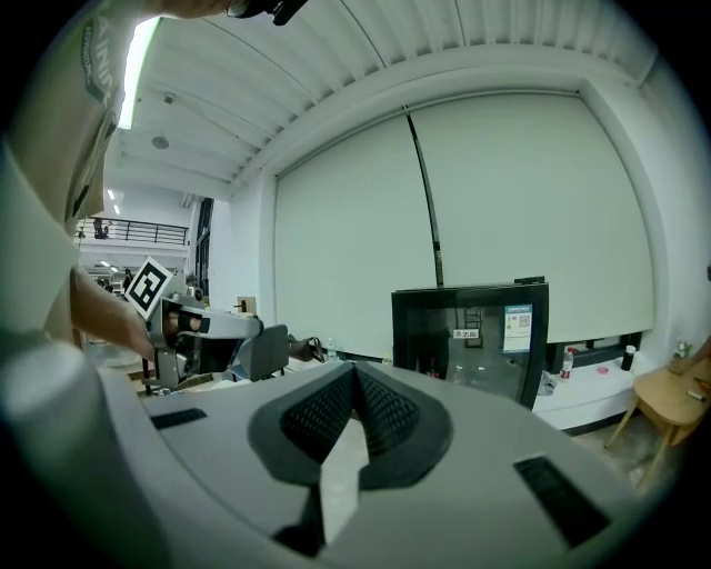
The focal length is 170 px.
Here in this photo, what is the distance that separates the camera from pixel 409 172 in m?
1.10

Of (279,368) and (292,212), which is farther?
(292,212)

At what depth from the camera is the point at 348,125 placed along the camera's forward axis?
1.27 meters

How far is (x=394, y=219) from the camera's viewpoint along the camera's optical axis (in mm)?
1165

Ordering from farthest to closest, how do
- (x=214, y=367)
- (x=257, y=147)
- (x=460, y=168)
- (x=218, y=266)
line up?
(x=218, y=266)
(x=257, y=147)
(x=460, y=168)
(x=214, y=367)

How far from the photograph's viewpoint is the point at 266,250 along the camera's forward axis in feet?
5.94

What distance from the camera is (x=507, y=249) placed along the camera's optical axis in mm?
816

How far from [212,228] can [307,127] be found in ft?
9.92

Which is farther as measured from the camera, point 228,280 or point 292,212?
point 228,280

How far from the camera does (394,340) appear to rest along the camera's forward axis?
426 millimetres

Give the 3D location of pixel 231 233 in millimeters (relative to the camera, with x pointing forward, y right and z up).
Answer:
(2208, -1939, 724)

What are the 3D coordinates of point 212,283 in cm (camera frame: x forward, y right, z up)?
(274.4, -286.4, -7.0)

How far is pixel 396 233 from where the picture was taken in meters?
1.16

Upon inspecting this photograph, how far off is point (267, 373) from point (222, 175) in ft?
9.58

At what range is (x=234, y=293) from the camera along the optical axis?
2091 millimetres

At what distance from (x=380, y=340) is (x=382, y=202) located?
1053 mm

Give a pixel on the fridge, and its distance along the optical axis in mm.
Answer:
[477, 339], 325 mm

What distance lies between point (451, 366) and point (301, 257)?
156.9 centimetres
